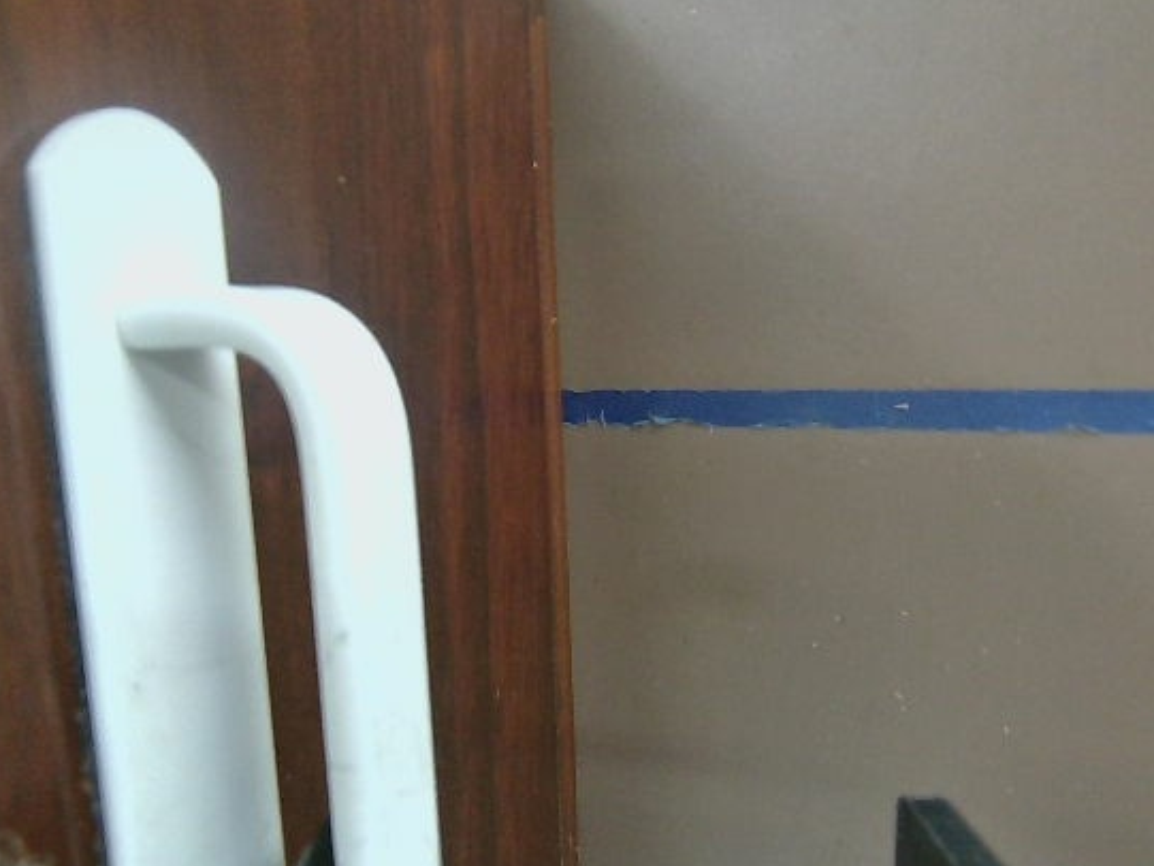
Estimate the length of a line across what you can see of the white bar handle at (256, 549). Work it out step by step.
Actual size ~ 4.0 cm
Endpoints: (75, 570), (414, 531)
Size in pixels = sqrt((414 - 75)**2 + (570 - 531)**2) = 341 px
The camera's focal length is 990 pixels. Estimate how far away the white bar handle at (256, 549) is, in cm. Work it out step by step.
Depth = focal length * actual size / size in pixels = 990 * 4.0 / 341 = 11.6 cm
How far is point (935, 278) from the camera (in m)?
0.230
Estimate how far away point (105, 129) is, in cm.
11.6
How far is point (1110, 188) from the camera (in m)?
0.213
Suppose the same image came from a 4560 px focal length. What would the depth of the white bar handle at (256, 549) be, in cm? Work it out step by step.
Depth = focal length * actual size / size in pixels = 4560 * 4.0 / 341 = 53.5 cm
